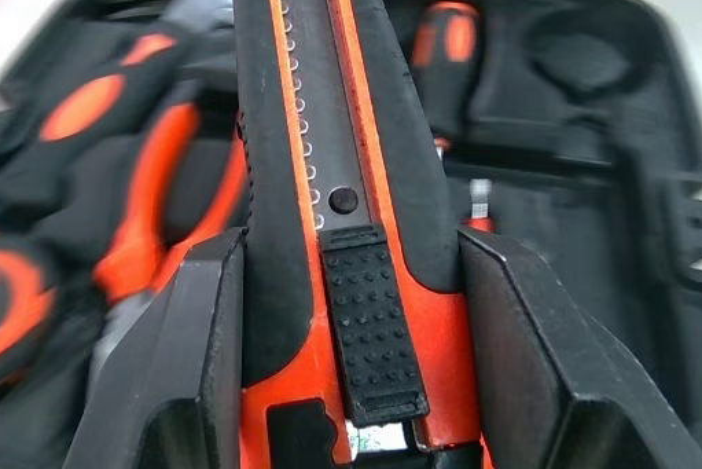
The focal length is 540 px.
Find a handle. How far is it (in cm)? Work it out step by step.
Location: (113, 102)
Opposite edges: (7, 204), (182, 29)
Size in the image = √((182 - 7)² + (204 - 29)²) = 247 px
Physical size ≈ 11.4 cm
Depth = focal length · physical size / size in the image = 540 · 11.4 / 247 = 24.9 cm
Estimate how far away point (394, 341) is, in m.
0.083
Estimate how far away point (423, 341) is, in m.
0.084
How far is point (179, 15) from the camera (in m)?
0.271
